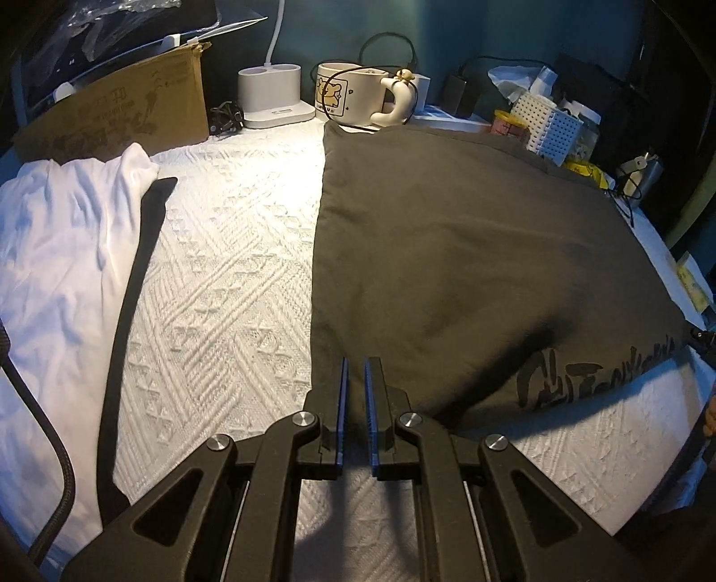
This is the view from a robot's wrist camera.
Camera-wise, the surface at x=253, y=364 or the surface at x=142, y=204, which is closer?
surface at x=253, y=364
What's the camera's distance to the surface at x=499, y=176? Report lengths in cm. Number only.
24.7
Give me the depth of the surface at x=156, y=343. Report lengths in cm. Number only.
12.5
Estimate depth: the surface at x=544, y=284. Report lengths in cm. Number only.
16.3
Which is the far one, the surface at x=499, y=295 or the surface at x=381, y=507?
surface at x=499, y=295
